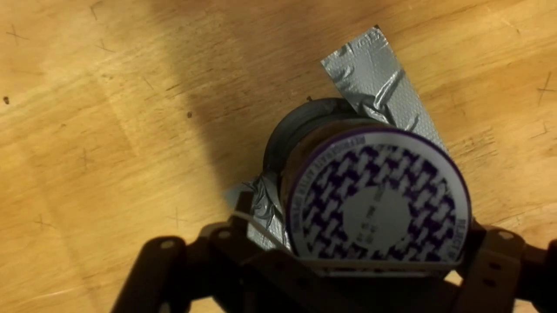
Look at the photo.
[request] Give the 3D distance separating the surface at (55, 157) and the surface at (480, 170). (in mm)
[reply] Around 328 mm
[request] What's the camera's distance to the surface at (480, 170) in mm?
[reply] Around 242 mm
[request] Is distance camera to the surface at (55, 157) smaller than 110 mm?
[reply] No
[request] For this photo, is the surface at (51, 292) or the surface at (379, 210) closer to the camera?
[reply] The surface at (379, 210)
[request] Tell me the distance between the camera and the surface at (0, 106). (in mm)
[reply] Around 248 mm
